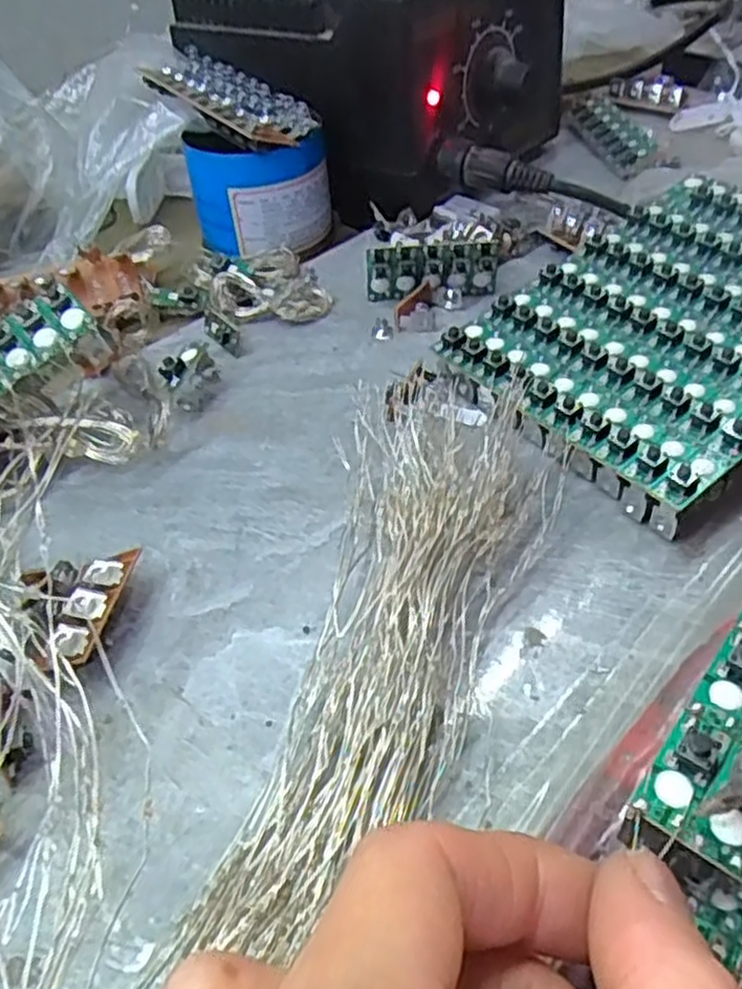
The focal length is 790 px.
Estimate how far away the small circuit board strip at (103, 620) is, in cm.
18.6
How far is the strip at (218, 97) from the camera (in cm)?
31.6
